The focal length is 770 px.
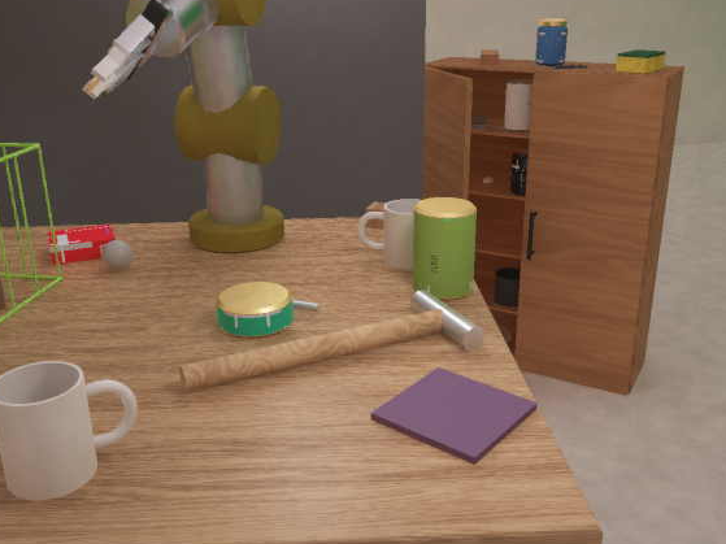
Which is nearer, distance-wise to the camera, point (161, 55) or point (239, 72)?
point (161, 55)

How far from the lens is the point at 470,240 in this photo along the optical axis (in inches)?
35.53

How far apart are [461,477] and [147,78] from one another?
3.577 feet

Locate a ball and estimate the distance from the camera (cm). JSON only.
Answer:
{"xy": [117, 255], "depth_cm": 100.5}

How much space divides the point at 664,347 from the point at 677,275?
589 millimetres

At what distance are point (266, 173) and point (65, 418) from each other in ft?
3.244

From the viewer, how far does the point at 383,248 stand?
1.043 m

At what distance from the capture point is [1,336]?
2.759 ft

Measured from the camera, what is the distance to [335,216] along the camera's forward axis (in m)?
1.550

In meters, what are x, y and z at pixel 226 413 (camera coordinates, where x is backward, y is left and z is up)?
(-0.692, 0.123, -0.128)

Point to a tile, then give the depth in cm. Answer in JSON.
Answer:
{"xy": [455, 414], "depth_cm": 67.5}

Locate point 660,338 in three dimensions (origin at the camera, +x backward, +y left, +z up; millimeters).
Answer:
(-2255, -866, -192)

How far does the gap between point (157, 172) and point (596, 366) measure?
1.185m

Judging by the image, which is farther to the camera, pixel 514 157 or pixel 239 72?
pixel 514 157

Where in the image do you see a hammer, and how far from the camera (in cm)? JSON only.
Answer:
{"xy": [337, 344], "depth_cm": 77.7}

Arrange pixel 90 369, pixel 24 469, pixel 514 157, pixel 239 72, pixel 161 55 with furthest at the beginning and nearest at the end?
1. pixel 514 157
2. pixel 239 72
3. pixel 161 55
4. pixel 90 369
5. pixel 24 469

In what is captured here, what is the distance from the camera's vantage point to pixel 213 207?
1091mm

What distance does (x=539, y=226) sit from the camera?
6.288 ft

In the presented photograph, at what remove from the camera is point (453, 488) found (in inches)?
23.27

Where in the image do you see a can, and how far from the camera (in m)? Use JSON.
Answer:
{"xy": [255, 309], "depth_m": 0.819}

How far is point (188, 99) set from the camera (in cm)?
104.3
